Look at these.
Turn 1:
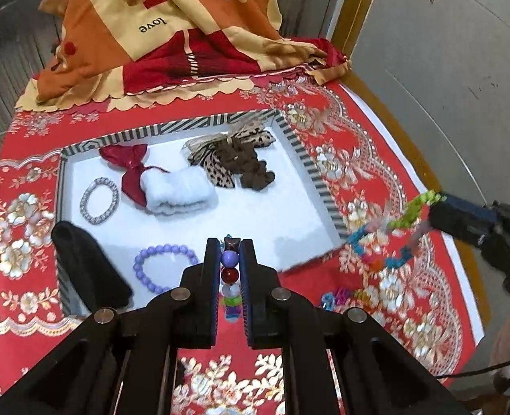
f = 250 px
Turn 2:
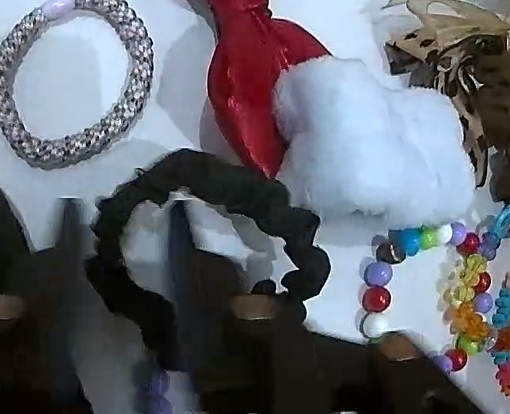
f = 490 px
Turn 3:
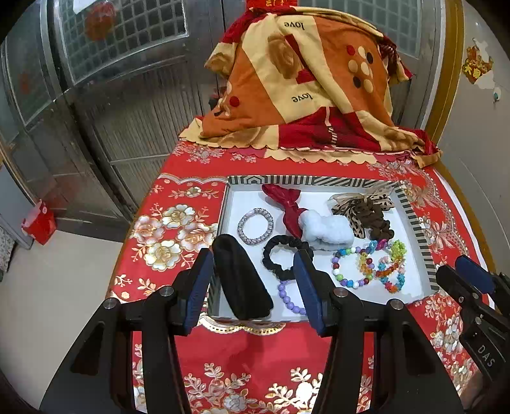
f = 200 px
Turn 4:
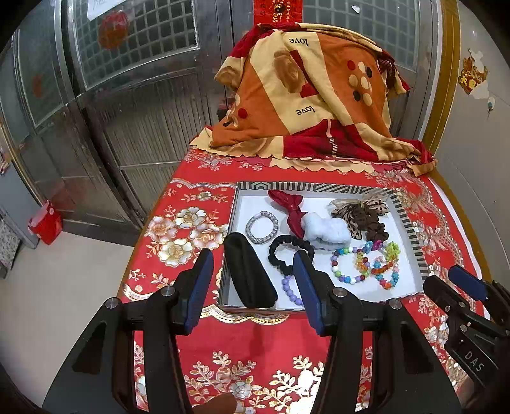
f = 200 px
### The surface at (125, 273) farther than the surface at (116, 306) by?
21.3 cm

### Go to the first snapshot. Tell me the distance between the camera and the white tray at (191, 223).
28.6 cm

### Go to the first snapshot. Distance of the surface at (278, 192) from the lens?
33.3 cm

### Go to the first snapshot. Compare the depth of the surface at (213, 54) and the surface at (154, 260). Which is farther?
The surface at (213, 54)

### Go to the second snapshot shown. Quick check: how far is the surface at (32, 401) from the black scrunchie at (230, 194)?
8.1 cm

